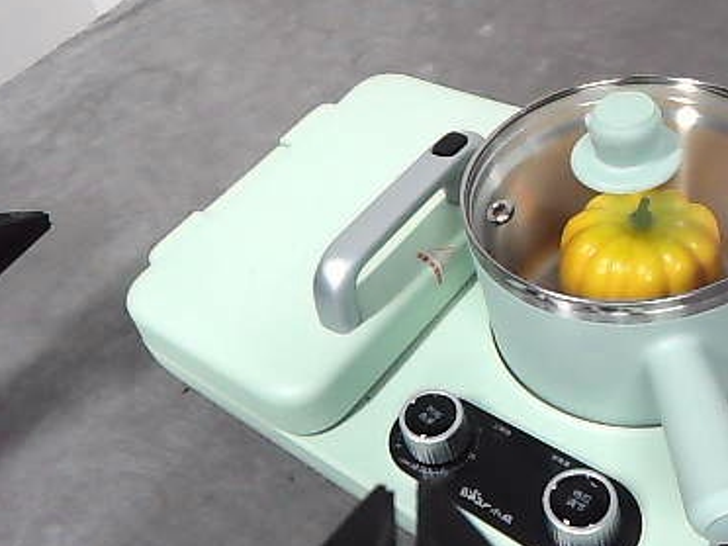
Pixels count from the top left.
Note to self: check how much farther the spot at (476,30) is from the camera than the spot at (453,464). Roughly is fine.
approx. 0.37 m
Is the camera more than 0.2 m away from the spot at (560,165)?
yes
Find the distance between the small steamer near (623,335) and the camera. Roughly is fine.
approx. 0.37 m
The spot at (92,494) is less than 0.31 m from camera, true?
no
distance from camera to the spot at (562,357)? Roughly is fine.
approx. 0.41 m
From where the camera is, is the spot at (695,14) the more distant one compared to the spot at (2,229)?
yes
